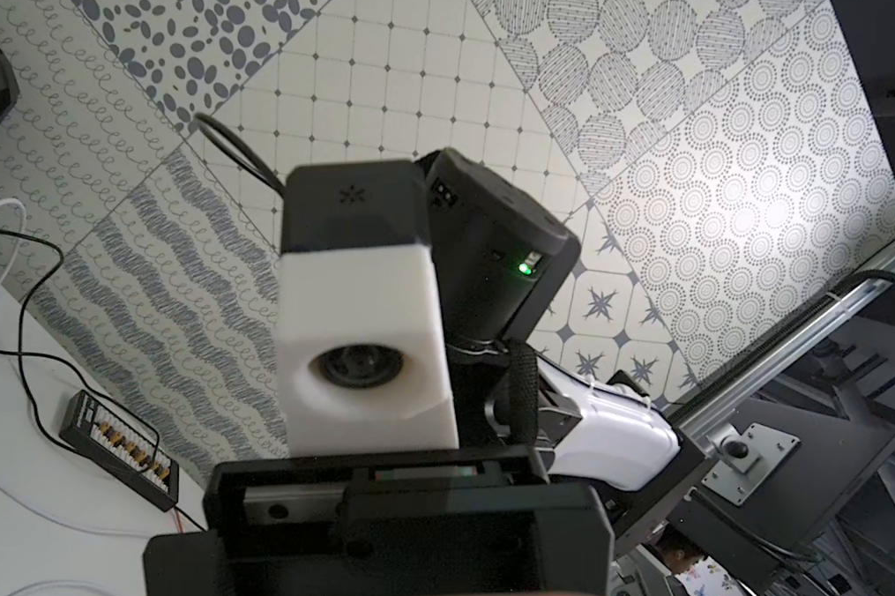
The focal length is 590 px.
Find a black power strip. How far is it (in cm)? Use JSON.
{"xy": [98, 432], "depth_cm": 58.3}
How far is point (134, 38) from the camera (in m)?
0.618
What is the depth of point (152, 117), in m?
0.640
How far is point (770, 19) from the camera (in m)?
0.669
